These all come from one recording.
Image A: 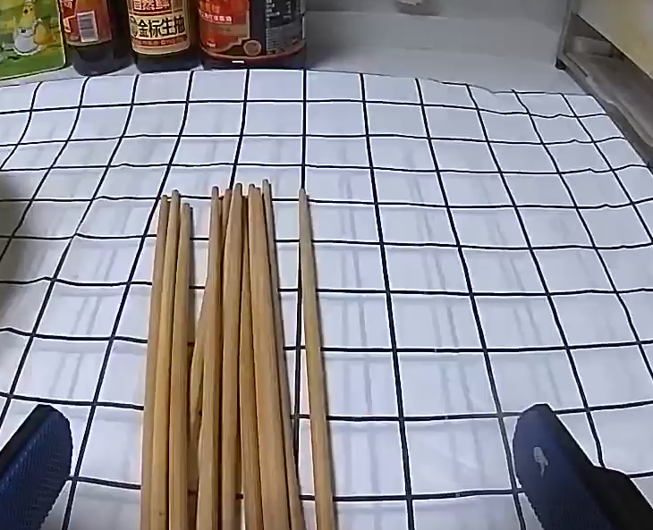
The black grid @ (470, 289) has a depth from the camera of 30.2 cm.
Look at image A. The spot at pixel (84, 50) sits 47.2 cm from the camera.
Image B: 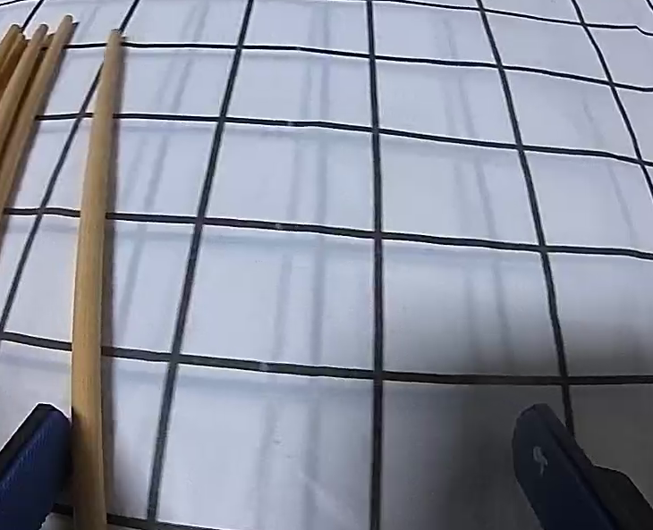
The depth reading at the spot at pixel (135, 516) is 10.3 cm.
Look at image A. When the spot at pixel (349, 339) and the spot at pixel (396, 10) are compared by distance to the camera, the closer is the spot at pixel (349, 339).
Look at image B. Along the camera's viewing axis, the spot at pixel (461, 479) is 11.3 cm out.
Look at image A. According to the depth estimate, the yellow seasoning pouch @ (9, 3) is 46.6 cm from the camera.
